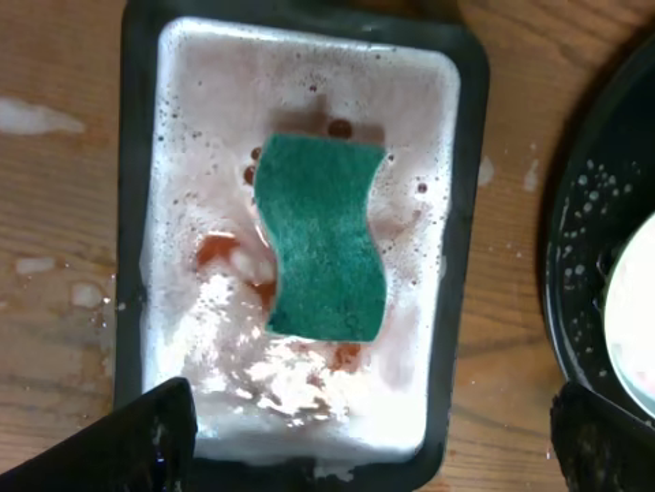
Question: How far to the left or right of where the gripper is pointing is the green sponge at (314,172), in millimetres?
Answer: 33 millimetres left.

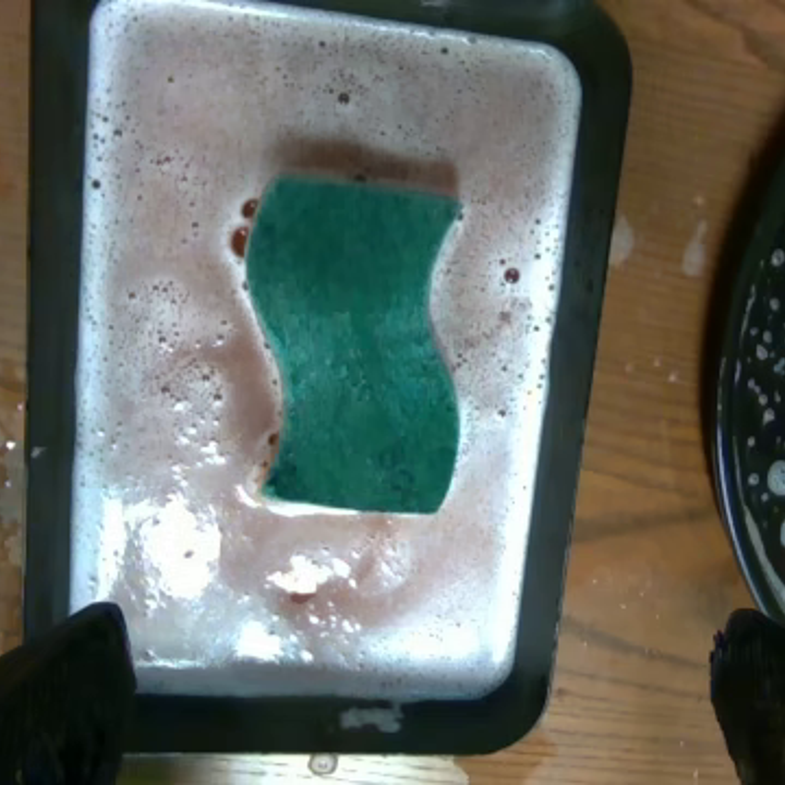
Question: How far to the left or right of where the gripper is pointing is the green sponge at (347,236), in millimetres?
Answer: 26 millimetres left.

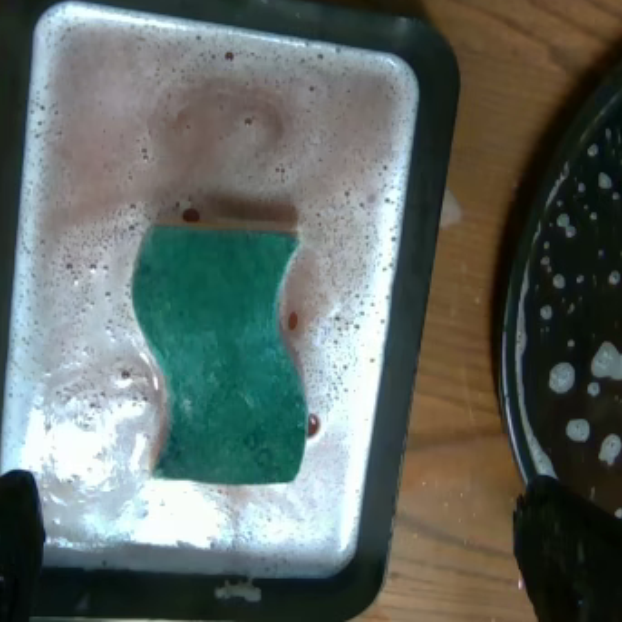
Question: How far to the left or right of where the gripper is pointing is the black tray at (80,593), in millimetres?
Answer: 91 millimetres left.

